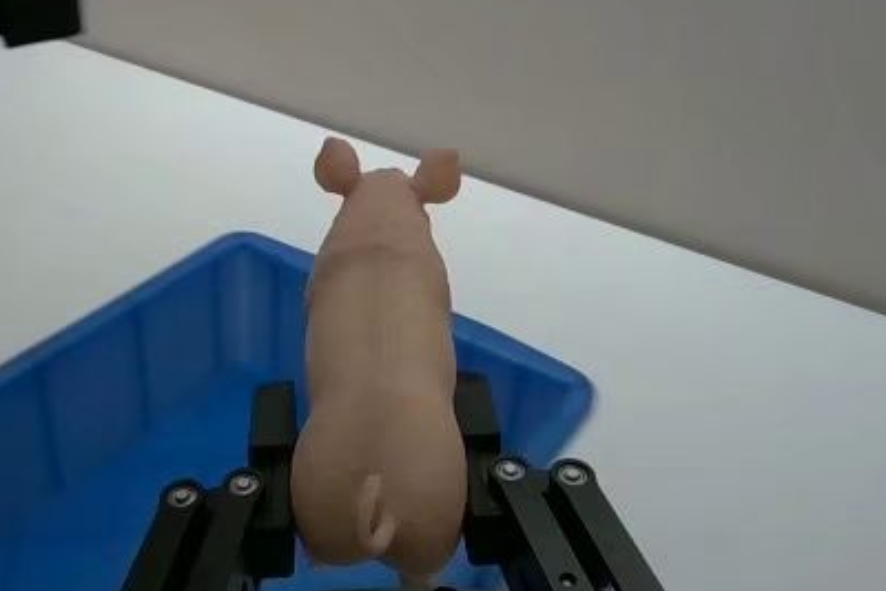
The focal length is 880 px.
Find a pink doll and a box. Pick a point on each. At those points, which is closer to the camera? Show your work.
Pink doll: pixel (371, 348), depth ≈ 15.6 cm
Box: pixel (40, 428), depth ≈ 32.8 cm
Comparison: 15.6 < 32.8
Closer: pink doll
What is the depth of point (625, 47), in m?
0.533
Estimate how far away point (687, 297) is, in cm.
50.0
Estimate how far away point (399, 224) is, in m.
0.177
